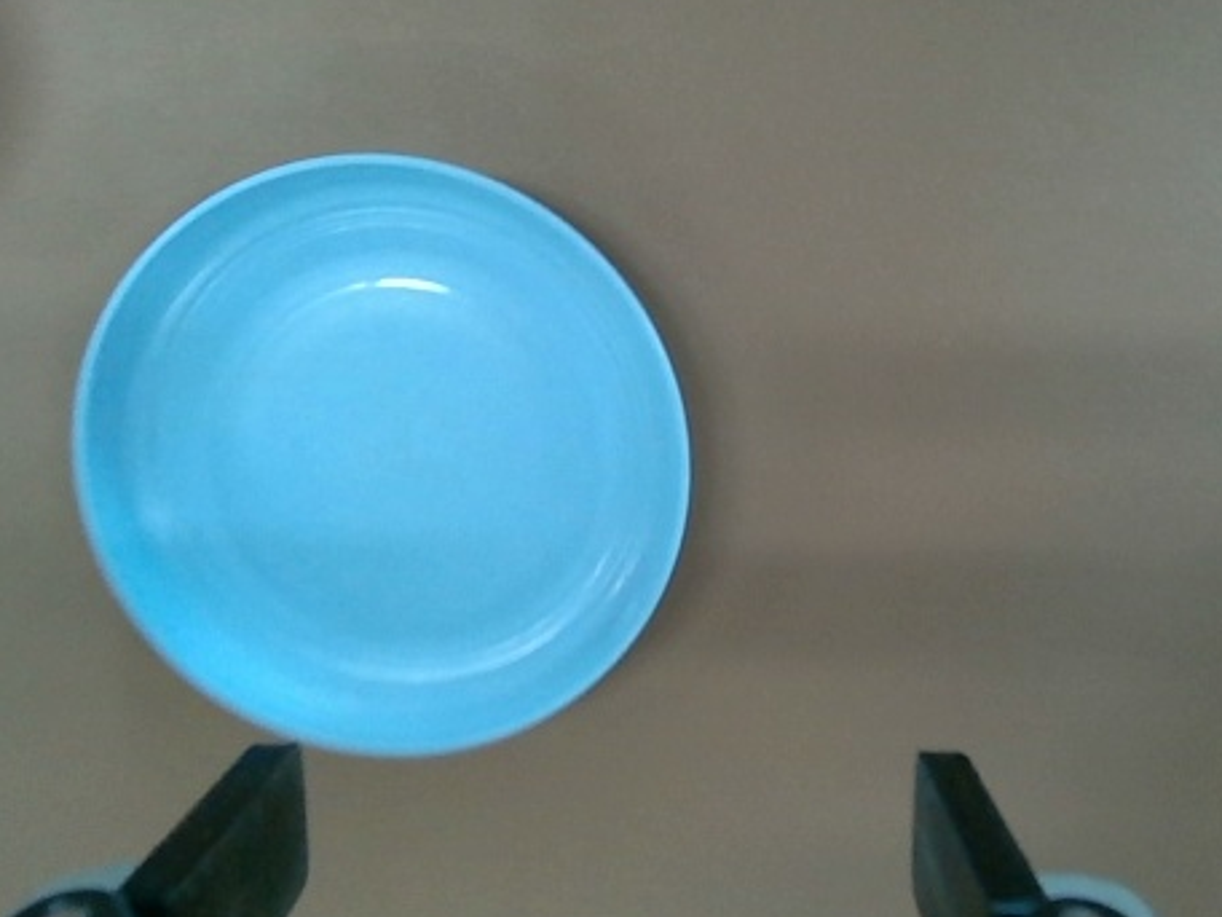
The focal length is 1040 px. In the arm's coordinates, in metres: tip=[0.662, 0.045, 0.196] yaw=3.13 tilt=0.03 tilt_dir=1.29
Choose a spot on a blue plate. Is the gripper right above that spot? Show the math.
Blue plate: at (379, 422)
Spot straight below the gripper: (654, 493)
Gap right in the picture ≈ -0.094 m
Gap up in the picture ≈ 0.024 m
Picture right, in the arm's axes = (cos(yaw), sin(yaw)) = (cos(3.13), sin(3.13)) = (-1.000, 0.012)
Picture up, in the arm's axes = (-sin(yaw), cos(yaw)) = (-0.012, -1.000)
Move = gap right × picture right + gap up × picture up = -0.094 × (-1.000, 0.012) + 0.024 × (-0.012, -1.000) = (0.094, -0.025) m
New position = tip + move = (0.662, 0.045) + (0.094, -0.025) = (0.756, 0.020) m
Length of the move = √(0.094² + (-0.025)²) = 0.097 m
Lined up (within 0.02 m)? 0.097 ≥ 0.02, so no
